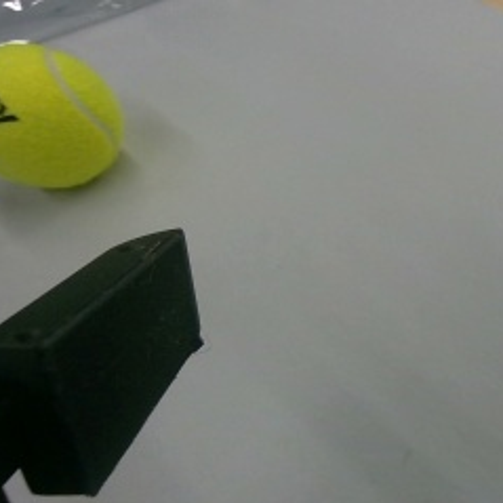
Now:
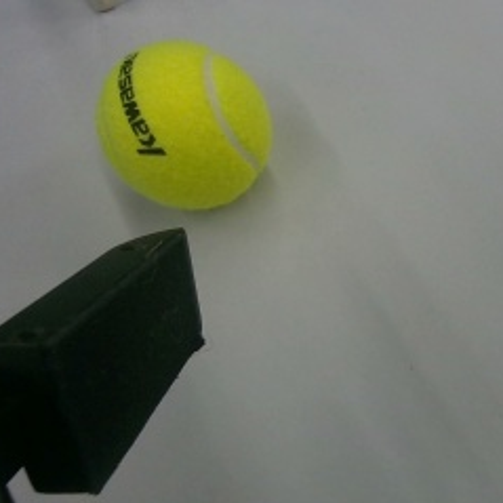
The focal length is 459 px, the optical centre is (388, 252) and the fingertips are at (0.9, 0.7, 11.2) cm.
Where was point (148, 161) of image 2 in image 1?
[2, 128]
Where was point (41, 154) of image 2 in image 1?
out of view
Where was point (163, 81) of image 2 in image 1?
[7, 61]
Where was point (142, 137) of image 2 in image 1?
out of view
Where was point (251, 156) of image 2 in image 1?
[102, 123]
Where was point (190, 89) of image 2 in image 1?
[33, 66]
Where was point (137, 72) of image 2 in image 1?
out of view
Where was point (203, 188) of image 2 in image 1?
[60, 151]
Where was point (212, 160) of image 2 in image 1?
[64, 123]
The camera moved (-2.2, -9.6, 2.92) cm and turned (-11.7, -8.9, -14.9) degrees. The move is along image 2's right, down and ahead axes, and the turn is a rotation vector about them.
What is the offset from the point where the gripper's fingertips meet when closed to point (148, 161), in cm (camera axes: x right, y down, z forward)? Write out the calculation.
In image 1: (2, 128)
Lens distortion: small
With the camera's turn undone = (2, 128) rotated by (11.7, 8.9, 14.9) degrees = (134, -48)
Shift in y = -48 − 161 = -209 px
Pixels from centre = -48 − 252 = -300 px
Depth = (focal length × move down − pixels from centre × move ahead) ÷ shift = (459 × (-9.6) − (-300) × 2.92) ÷ (-209) = (-4406.4 − (-876)) ÷ (-209) = -3530.4 ÷ (-209) = 16.9 cm
Right of the camera = (x − centre x) × depth ÷ focal length = (148 − 388) × 16.9 ÷ 459 = -8.8 cm
Down from the camera = (y − centre y) × depth ÷ focal length = (161 − 252) × 16.9 ÷ 459 = -3.4 cm
Offset = (right, down, depth) − fingertips = (-8.8, -3.4, 16.9) − (0.9, 0.7, 11.2) = (-9.7, -4.1, 5.7) cm
Between the fingers? no
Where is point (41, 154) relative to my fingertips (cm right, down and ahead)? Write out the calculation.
In image 1: out of view, so can't triangulate
Depth by eye ≈ 22.1 cm
Right of the camera ≈ -16.9 cm
Down from the camera ≈ -4.7 cm
Offset = (right, down, depth) − fingertips = (-16.9, -4.7, 22.1) − (0.9, 0.7, 11.2) = (-17.8, -5.4, 10.9) cm
Between the fingers? no
